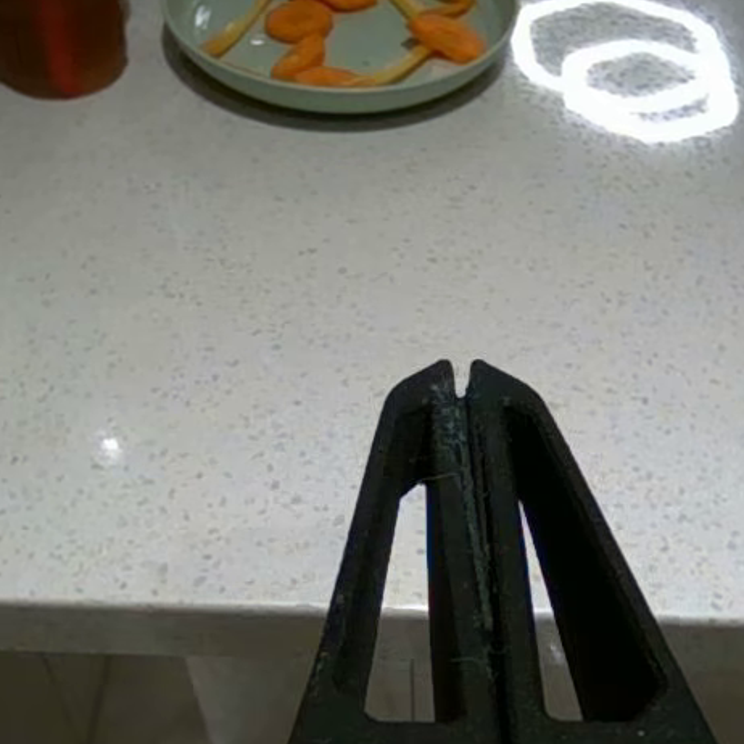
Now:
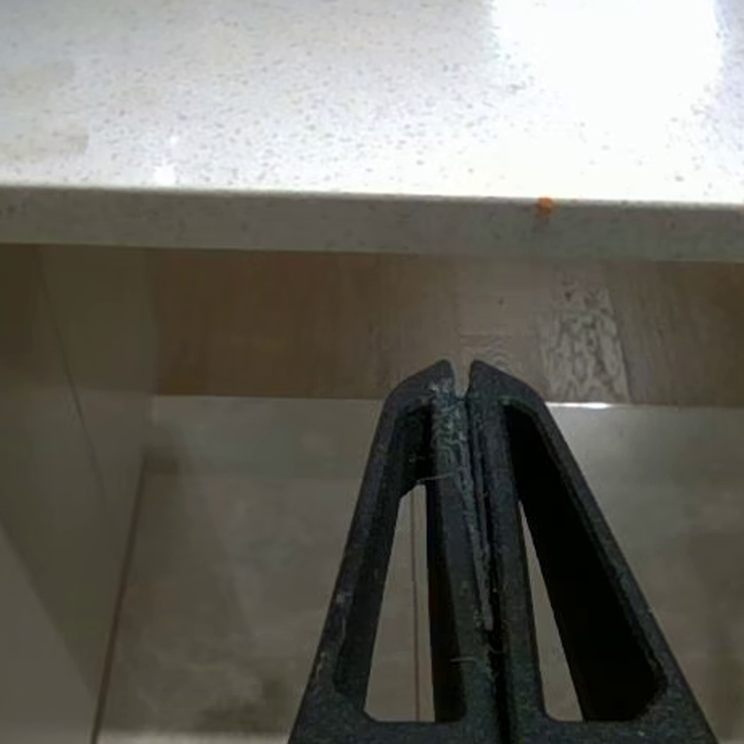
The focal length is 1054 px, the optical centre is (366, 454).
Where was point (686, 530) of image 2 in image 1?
[720, 689]
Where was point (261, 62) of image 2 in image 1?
[212, 363]
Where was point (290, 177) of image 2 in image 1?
[241, 582]
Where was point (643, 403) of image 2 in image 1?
hidden
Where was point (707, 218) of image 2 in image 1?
out of view
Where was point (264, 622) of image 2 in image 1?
out of view
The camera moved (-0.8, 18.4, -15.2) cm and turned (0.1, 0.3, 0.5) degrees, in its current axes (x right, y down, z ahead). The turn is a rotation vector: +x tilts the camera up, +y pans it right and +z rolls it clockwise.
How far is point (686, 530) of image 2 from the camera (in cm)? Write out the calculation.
Same point in image 1: (720, 689)
Lens distortion: small
Without the rotation = (720, 689) rotated by (-0.1, -0.3, -0.5) degrees = (716, 687)
Parallax in y = 687 - 530 = 157 px
Pixels from centre = 687 - 454 = 233 px
Depth = (focal length * move down - pixels from centre * move ahead) / parallax = (1054 * 18.4 - 233 * (-15.2)) / 157 = (19393.6 - (-3541.6)) / 157 = 22935.2 / 157 = 146.1 cm
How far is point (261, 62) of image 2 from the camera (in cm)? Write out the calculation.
Same point in image 1: (212, 363)
Lens distortion: small
Without the rotation = (212, 363) rotated by (-0.1, -0.3, -0.5) degrees = (206, 366)
Parallax in y = 366 - 62 = 304 px
Pixels from centre = 366 - 454 = -88 px
Depth = (focal length * move down - pixels from centre * move ahead) / parallax = (1054 * 18.4 - (-88) * (-15.2)) / 304 = (19393.6 - 1337.6) / 304 = 18056 / 304 = 59.4 cm
